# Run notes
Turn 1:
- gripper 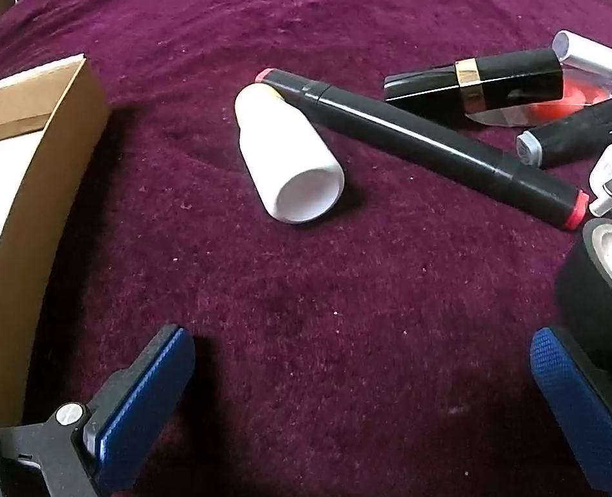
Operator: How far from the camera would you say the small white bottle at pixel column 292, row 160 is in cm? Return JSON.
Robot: {"estimate_cm": 11.5}
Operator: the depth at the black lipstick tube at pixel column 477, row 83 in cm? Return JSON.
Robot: {"estimate_cm": 12.8}
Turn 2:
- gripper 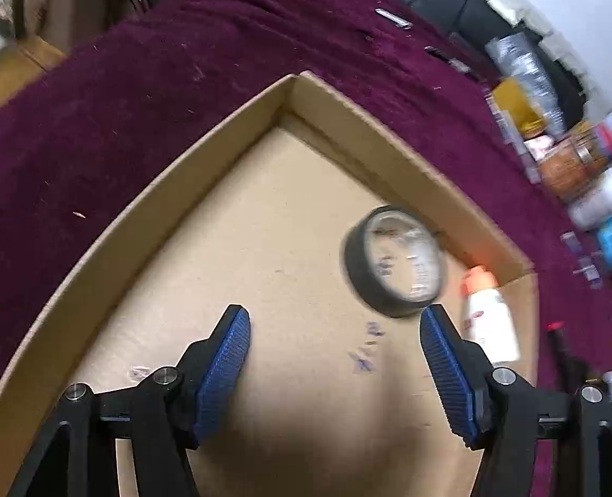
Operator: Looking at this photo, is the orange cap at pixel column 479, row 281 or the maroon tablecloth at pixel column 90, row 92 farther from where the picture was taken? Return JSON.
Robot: {"estimate": "orange cap"}
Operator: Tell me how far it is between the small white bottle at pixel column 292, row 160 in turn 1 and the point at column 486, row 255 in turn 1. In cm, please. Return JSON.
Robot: {"estimate_cm": 6.9}
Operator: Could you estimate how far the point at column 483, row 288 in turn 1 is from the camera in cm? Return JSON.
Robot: {"estimate_cm": 11.4}
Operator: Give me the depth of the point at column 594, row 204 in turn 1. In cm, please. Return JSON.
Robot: {"estimate_cm": 11.4}
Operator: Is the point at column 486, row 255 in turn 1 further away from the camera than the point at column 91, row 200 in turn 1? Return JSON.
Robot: {"estimate": false}
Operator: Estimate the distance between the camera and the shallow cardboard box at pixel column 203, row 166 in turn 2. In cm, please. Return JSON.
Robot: {"estimate_cm": 12.1}
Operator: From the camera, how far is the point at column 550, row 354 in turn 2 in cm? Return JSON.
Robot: {"estimate_cm": 21.9}
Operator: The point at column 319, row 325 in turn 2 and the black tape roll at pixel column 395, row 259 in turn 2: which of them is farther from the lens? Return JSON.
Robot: {"estimate": "black tape roll at pixel column 395, row 259 in turn 2"}
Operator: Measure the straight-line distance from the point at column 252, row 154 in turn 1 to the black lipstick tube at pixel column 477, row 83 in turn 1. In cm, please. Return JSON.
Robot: {"estimate_cm": 8.6}
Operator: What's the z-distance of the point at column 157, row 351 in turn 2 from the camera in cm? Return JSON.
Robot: {"estimate_cm": 10.5}
